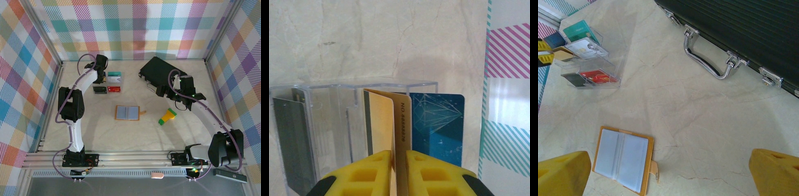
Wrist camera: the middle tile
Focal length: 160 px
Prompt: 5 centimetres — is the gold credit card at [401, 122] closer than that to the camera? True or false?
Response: False.

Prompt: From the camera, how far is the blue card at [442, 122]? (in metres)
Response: 0.100 metres from the camera.

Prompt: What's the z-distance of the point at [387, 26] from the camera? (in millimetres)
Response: I'd say 184 millimetres.

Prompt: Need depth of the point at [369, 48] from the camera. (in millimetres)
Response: Looks like 177 millimetres.

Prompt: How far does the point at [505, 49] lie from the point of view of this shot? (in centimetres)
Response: Estimated at 27.8 centimetres.

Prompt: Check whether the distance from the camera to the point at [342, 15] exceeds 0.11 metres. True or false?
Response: True.

